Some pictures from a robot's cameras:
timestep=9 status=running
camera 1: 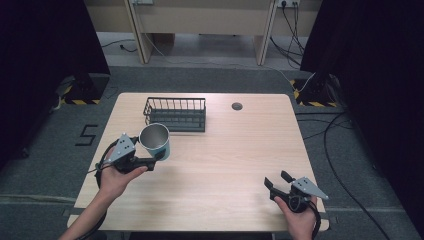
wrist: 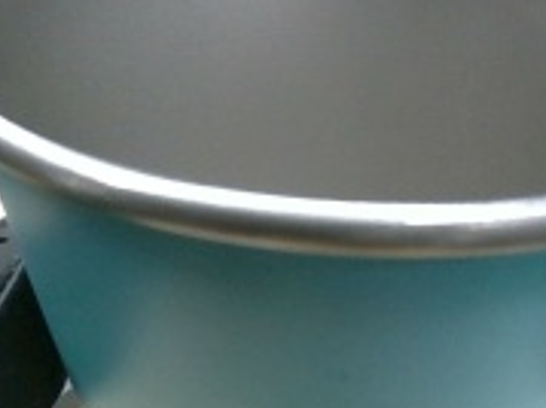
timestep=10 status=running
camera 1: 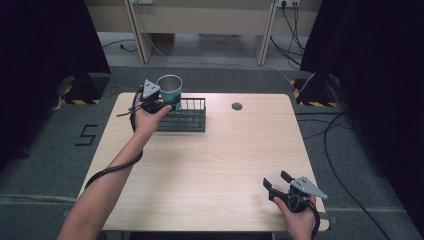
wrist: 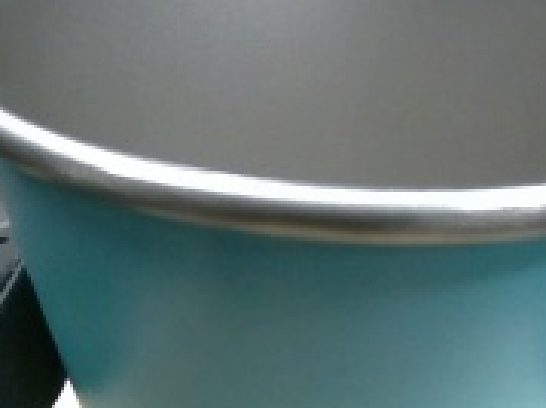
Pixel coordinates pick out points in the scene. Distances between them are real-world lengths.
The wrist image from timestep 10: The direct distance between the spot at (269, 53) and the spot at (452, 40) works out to 3.1 centimeters.
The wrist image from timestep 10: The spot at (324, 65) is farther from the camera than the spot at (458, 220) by 7.7 centimeters.
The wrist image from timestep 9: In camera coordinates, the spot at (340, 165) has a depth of 12.7 centimeters.
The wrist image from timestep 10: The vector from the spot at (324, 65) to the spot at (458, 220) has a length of 8.1 centimeters.
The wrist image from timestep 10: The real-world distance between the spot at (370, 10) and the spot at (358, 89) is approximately 1.4 centimeters.
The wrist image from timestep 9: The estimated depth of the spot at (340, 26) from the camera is 11.6 centimeters.
